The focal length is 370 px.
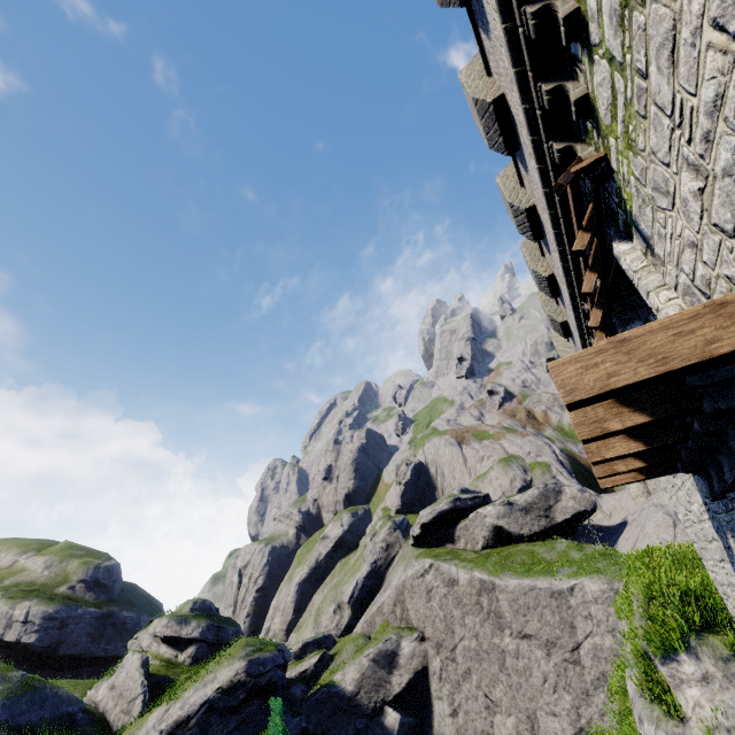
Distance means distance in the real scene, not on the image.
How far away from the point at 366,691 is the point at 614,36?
1656 inches

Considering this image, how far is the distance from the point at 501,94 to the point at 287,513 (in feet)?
268

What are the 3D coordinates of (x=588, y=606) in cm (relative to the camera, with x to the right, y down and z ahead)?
(1481, 1604, 2462)

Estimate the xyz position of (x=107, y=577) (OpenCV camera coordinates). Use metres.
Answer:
(-36.65, 29.53, 51.78)

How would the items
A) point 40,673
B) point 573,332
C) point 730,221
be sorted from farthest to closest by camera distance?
point 40,673, point 573,332, point 730,221

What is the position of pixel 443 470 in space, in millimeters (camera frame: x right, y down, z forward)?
(13651, 18372, 65688)

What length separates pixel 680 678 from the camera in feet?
39.4

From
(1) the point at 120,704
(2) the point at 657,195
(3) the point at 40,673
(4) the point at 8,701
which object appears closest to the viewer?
(2) the point at 657,195

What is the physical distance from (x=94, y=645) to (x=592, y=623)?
178 feet

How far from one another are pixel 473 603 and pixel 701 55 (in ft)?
120

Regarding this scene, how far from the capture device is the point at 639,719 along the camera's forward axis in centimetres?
1271

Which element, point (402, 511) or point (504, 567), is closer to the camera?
point (504, 567)

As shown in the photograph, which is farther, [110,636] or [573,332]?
[110,636]

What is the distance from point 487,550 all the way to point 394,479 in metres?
41.3

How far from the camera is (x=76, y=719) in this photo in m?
26.5

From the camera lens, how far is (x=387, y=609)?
125 feet

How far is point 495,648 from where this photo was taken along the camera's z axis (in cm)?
2850

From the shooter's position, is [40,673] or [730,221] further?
[40,673]

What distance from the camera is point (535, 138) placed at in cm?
642

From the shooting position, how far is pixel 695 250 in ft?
13.0

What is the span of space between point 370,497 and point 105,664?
47.8 metres

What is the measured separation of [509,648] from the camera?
2758 cm

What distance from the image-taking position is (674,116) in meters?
3.31
